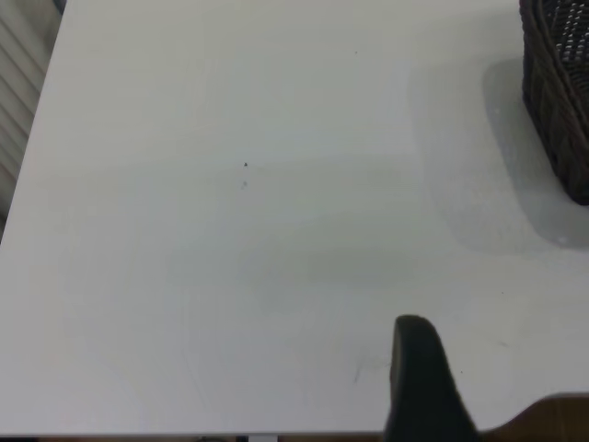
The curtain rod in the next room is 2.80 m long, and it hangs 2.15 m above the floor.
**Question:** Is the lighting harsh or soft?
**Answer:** Fairly soft

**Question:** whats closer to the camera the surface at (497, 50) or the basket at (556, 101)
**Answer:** basket at (556, 101)

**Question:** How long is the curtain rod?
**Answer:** The curtain rod is 2.80 m long.

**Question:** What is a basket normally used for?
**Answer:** Holding or carrying things

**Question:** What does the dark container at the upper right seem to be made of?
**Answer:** Woven wicker or plastic

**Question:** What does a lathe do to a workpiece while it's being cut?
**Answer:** Spins it

